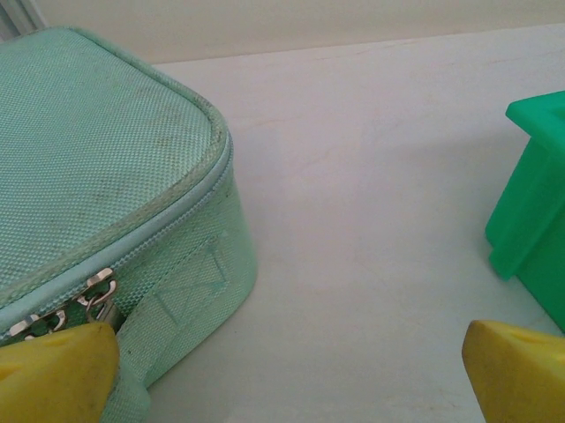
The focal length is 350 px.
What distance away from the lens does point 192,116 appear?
0.14 meters

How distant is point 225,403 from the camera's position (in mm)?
149

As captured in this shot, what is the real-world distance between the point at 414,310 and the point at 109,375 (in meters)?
0.13

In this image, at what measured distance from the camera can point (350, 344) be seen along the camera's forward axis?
0.527 feet

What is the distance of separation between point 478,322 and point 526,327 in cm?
9.7

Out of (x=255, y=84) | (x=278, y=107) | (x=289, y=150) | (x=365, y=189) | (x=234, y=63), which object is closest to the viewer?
(x=365, y=189)

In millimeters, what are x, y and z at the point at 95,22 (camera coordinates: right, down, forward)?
(-208, -209, 381)

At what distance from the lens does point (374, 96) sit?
29.9 cm

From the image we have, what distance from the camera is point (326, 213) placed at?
0.22 metres

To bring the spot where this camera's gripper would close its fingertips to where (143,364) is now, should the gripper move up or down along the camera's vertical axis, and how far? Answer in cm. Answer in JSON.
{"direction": "down", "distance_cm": 2.4}

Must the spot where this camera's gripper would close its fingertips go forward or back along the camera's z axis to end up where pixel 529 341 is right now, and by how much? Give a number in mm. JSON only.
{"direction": "back", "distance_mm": 17}

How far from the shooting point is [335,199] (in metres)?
0.22

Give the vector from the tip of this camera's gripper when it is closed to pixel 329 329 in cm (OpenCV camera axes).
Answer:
(2.1, 2.2, 7.3)

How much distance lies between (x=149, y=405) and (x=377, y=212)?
155 mm

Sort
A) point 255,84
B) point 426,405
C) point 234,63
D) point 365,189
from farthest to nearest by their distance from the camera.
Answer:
point 234,63 > point 255,84 > point 365,189 > point 426,405

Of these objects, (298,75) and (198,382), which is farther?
(298,75)

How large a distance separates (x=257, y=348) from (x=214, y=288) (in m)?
0.04

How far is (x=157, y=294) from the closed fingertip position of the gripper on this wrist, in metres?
0.06

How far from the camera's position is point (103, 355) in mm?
89

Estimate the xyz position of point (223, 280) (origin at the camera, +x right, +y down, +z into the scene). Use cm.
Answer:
(-2.6, 3.1, 15.5)

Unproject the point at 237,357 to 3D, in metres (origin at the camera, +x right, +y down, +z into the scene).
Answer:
(-0.021, 0.068, 0.161)

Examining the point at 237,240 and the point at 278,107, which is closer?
the point at 237,240

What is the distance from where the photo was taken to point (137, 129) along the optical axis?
0.436 feet

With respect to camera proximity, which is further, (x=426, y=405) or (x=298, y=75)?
(x=298, y=75)

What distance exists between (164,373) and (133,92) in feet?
0.42

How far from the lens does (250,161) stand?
0.26m

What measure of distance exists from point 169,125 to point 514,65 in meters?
0.33
